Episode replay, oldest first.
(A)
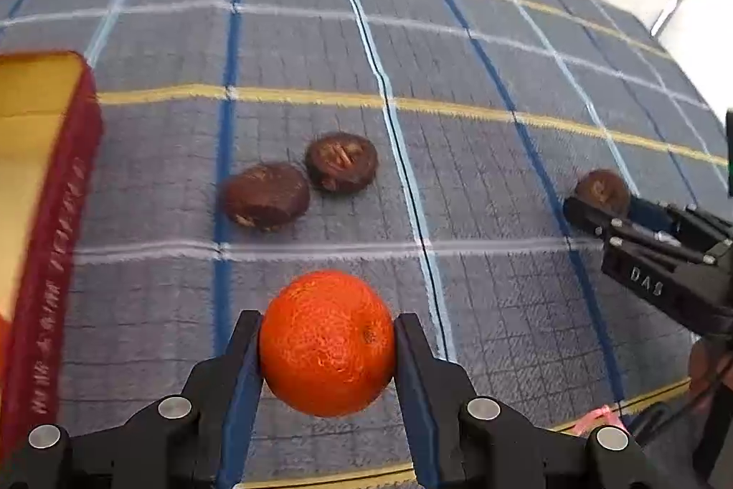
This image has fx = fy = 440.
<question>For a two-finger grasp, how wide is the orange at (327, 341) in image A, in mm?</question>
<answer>Approximately 33 mm.</answer>
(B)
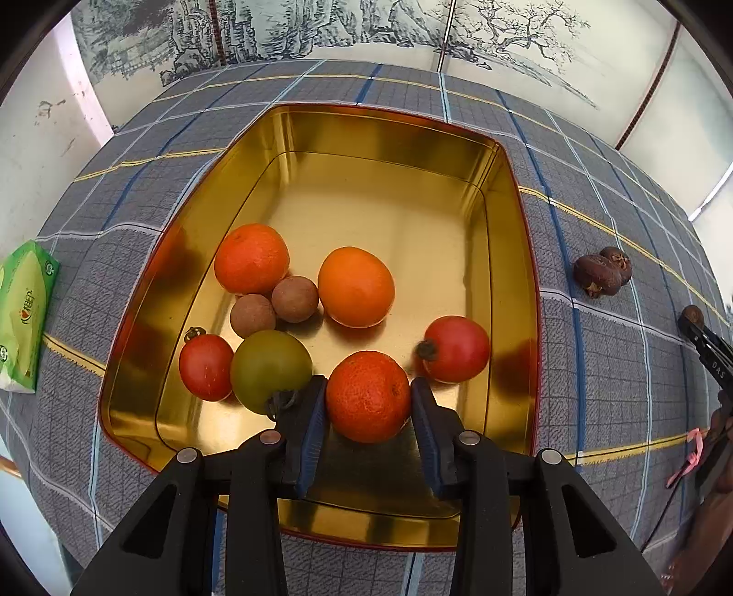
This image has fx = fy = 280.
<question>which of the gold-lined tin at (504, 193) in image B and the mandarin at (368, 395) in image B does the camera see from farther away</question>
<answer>The gold-lined tin.</answer>
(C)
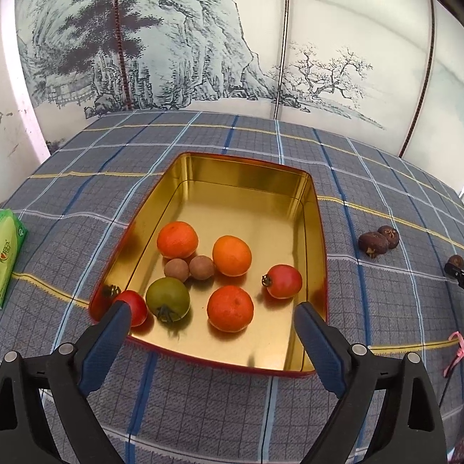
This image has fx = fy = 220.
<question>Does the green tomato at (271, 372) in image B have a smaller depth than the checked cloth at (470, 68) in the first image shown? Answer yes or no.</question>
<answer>Yes.</answer>
